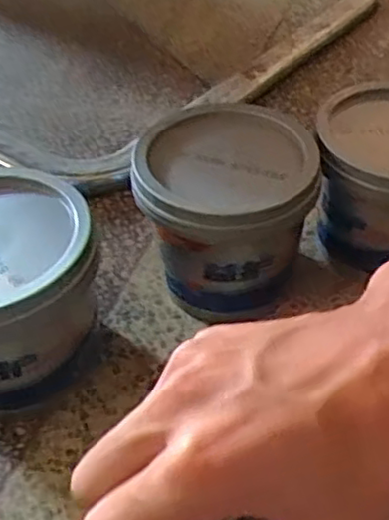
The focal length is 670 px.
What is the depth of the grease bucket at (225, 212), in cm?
48.9
